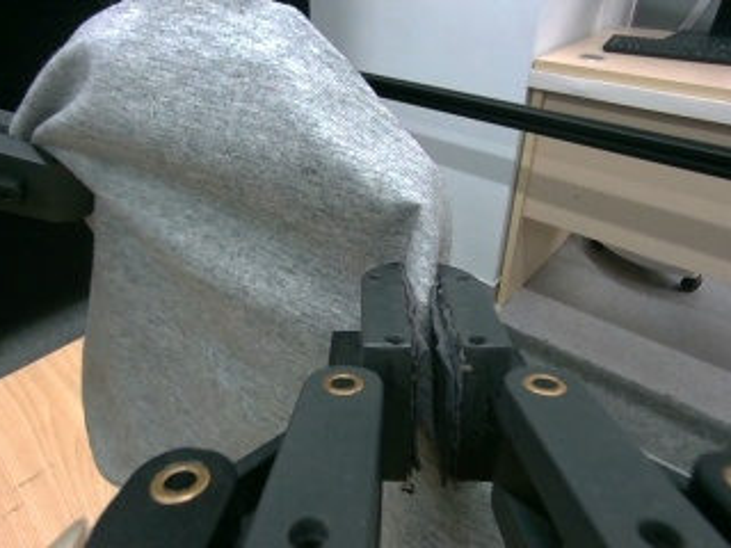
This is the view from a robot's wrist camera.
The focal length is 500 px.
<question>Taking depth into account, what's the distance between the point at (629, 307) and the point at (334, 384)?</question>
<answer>5.5 ft</answer>
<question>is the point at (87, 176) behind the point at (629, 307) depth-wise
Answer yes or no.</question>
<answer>no</answer>
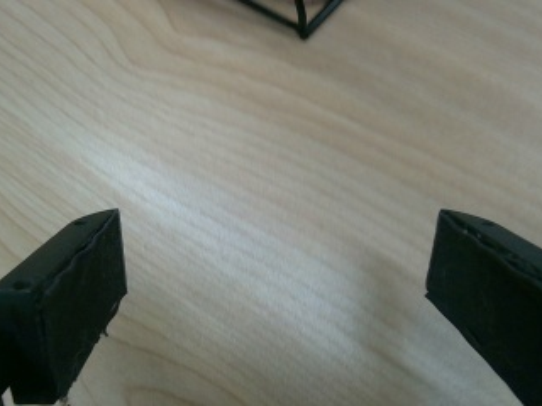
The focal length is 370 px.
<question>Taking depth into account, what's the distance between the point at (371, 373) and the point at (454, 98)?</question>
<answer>0.4 ft</answer>
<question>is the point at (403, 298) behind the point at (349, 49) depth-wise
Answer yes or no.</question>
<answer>no</answer>
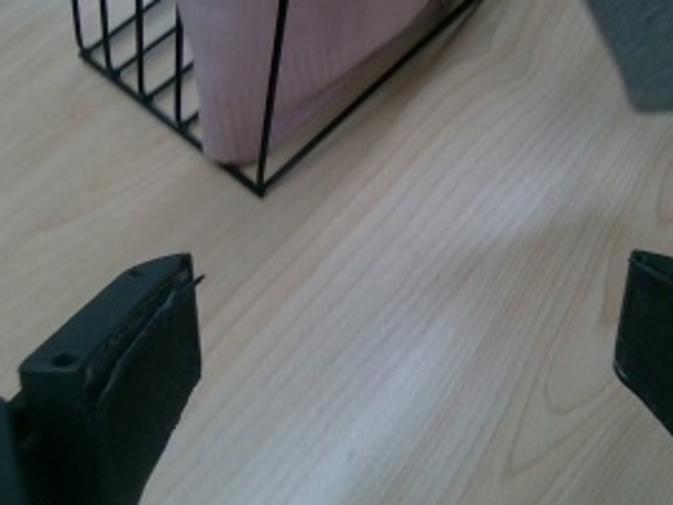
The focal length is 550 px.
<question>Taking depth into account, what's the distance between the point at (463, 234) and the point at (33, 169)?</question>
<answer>0.7 ft</answer>
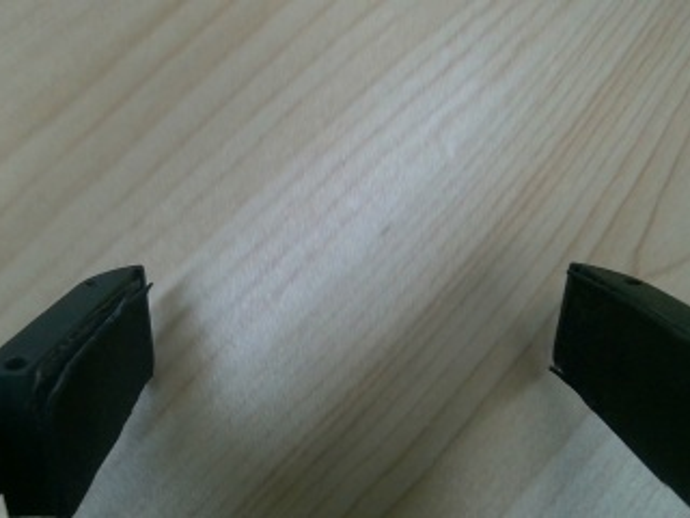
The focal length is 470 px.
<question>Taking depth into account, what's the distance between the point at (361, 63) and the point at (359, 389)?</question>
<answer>0.3 ft</answer>
